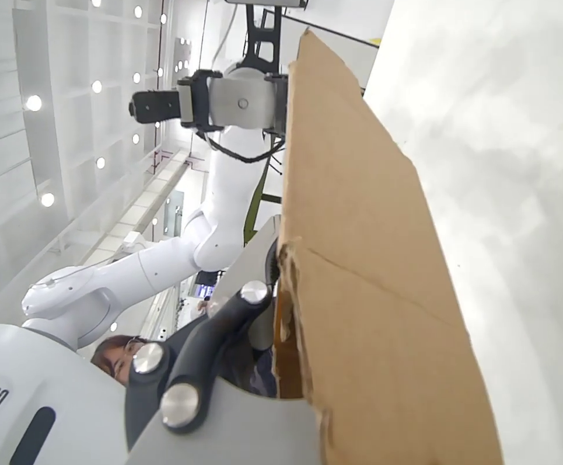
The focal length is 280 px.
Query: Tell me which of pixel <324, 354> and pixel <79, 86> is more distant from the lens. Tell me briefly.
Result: Pixel <79, 86>, I'd say.
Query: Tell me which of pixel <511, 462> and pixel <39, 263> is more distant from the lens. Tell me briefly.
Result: Pixel <39, 263>, I'd say.
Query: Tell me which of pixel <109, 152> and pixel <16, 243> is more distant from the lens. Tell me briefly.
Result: Pixel <109, 152>, I'd say.
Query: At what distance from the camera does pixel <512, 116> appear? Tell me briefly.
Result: Roughly 0.21 m.
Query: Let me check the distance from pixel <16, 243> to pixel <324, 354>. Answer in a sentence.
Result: My estimate is 5.99 m.
